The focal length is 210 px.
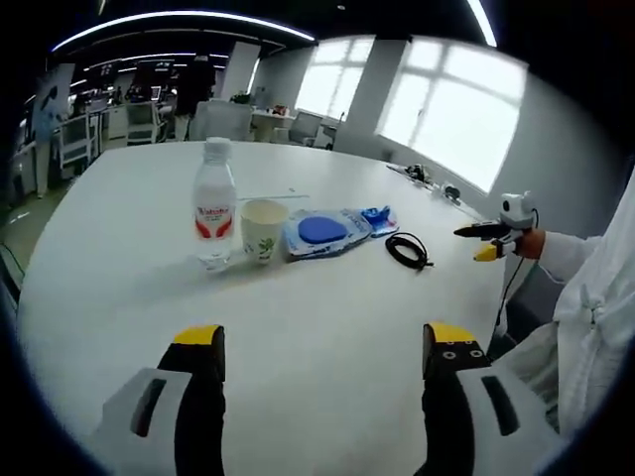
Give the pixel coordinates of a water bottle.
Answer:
(214, 206)

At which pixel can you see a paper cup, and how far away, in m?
(264, 231), 0.265 m

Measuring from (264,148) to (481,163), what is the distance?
2129 mm

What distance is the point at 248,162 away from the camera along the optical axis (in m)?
0.667

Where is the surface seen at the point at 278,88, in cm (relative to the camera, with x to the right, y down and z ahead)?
(-115.9, -377.6, 430.7)

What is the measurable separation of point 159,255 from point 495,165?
2.528 m

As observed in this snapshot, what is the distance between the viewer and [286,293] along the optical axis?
0.914 feet

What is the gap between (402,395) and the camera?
7.29 inches

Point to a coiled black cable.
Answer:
(409, 250)

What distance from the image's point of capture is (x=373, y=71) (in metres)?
2.388

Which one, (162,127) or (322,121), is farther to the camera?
(322,121)

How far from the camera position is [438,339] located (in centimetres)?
8.2

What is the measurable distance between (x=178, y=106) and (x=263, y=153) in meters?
1.998

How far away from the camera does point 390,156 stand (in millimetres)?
2519

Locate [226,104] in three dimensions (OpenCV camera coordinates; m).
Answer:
(-0.723, -0.981, 1.214)

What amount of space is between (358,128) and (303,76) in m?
2.250

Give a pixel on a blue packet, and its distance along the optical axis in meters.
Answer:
(326,233), 0.409 meters

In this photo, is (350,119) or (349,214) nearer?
(349,214)

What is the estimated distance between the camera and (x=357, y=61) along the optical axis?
2571mm

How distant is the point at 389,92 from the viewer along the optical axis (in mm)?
2296

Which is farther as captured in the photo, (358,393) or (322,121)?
(322,121)
